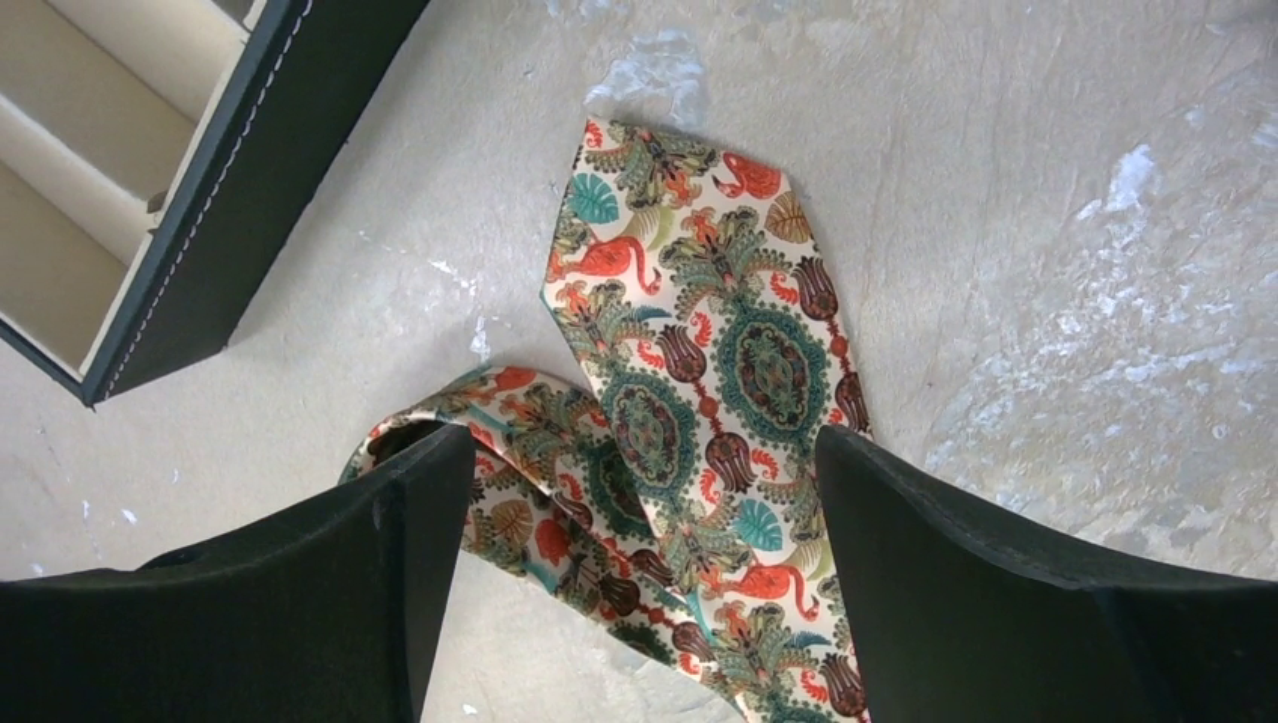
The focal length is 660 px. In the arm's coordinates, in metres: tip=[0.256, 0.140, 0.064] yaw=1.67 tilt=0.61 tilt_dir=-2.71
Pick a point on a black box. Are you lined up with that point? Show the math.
Black box: at (82, 267)
Going straight down, the gripper lands at: (678, 378)
Offset right in the image ≈ -0.196 m
Offset up in the image ≈ 0.028 m
Image right, in the arm's axes = (cos(yaw), sin(yaw)) = (cos(1.67), sin(1.67)) = (-0.099, 0.995)
Image up, in the arm's axes = (-sin(yaw), cos(yaw)) = (-0.995, -0.099)
Move = offset right × image right + offset up × image up = -0.196 × (-0.099, 0.995) + 0.028 × (-0.995, -0.099) = (-0.008, -0.198) m
New position = tip + move = (0.256, 0.140) + (-0.008, -0.198) = (0.248, -0.058) m
Length of the move = √((-0.008)² + (-0.198)²) = 0.198 m
Lined up (within 0.02 m)? 0.198 ≥ 0.02, so no
